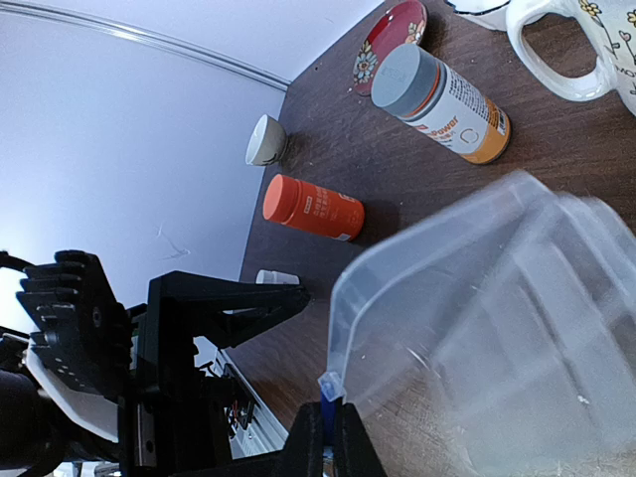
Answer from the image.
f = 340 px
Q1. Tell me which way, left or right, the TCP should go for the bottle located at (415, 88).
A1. Right

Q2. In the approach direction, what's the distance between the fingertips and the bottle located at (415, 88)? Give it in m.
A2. 0.148 metres

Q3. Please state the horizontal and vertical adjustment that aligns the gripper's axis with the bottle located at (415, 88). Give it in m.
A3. Right: 0.055 metres / up: 0.094 metres

